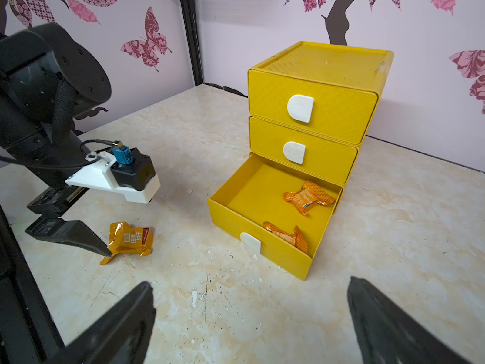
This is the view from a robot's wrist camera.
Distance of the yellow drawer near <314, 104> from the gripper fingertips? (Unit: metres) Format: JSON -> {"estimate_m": 0.261}
